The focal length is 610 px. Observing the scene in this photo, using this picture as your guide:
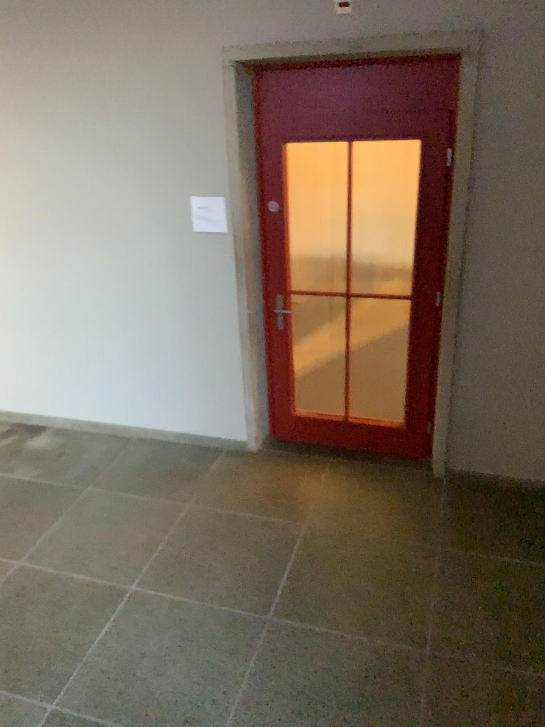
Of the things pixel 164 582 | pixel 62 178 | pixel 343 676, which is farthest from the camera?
pixel 62 178

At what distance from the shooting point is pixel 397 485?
375 cm

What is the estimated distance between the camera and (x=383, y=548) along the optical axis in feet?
10.6

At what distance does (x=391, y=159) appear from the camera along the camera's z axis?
3303 millimetres

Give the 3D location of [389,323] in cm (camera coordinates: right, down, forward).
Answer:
(71, -19, 369)

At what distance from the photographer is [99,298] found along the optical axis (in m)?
4.07

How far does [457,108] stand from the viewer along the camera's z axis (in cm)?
294

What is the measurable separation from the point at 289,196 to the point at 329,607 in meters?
2.23

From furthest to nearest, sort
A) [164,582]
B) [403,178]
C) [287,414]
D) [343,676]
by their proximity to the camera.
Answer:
1. [287,414]
2. [403,178]
3. [164,582]
4. [343,676]

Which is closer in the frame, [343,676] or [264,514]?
[343,676]

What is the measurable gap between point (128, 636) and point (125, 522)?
0.82 metres

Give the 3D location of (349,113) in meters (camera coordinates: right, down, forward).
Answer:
(0.42, -1.30, 3.28)

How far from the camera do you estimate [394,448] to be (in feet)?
13.2

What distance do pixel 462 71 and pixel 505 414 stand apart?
1.86 m

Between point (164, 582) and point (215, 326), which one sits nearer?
point (164, 582)

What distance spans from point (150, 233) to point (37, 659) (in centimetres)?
237

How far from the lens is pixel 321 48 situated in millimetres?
3051

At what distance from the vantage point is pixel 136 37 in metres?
3.30

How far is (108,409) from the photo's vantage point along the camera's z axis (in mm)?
4434

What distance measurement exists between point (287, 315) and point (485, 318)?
1.21 metres

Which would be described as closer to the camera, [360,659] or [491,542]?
[360,659]

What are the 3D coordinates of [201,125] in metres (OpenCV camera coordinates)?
(-0.39, -1.28, 3.38)

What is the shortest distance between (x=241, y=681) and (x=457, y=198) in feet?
8.13
